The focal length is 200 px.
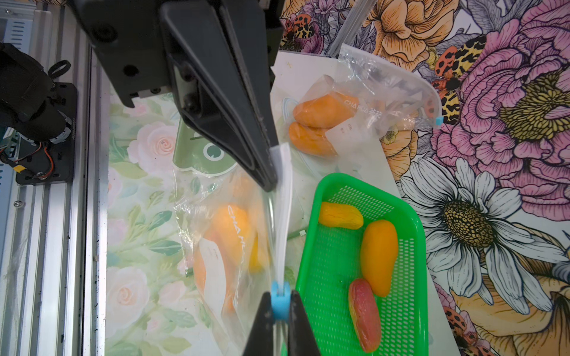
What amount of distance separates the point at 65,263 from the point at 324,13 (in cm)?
81.4

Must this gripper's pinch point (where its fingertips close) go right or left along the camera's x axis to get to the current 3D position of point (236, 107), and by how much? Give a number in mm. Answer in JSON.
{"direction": "left", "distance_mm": 20}

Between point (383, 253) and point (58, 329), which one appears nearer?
point (58, 329)

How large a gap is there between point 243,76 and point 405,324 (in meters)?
0.48

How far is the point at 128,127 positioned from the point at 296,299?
0.48m

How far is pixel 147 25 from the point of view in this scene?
83 millimetres

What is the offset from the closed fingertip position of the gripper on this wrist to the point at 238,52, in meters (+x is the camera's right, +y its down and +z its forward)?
(-0.019, -0.107, -0.005)

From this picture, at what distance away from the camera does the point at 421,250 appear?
16.26 inches

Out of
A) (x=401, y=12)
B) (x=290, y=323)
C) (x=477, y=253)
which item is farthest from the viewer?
(x=401, y=12)

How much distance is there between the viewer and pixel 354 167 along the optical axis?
553mm

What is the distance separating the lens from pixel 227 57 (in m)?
0.09

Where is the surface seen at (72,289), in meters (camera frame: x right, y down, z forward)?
(-0.327, 0.152, 0.314)

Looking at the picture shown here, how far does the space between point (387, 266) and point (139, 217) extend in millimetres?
499

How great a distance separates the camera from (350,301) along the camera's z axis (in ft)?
1.32

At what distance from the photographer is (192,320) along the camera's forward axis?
1.126 feet

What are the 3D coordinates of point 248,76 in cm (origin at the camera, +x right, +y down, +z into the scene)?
(-1.4, -4.7, 9.1)

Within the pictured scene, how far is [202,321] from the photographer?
0.35 meters

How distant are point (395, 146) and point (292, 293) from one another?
0.60 m

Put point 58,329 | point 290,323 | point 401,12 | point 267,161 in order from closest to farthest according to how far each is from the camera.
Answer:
point 290,323 → point 267,161 → point 58,329 → point 401,12

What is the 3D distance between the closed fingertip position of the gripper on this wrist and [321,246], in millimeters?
376

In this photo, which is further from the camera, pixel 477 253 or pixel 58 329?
pixel 477 253

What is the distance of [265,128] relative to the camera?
93 mm

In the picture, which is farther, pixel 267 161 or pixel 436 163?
pixel 436 163

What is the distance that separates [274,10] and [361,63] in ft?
0.86

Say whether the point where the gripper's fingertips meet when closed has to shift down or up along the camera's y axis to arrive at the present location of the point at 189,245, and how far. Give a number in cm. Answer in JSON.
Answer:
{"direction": "down", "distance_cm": 5.3}

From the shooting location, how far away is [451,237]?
469mm

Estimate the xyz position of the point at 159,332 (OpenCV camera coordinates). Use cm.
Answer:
(-19.7, 22.3, 32.6)
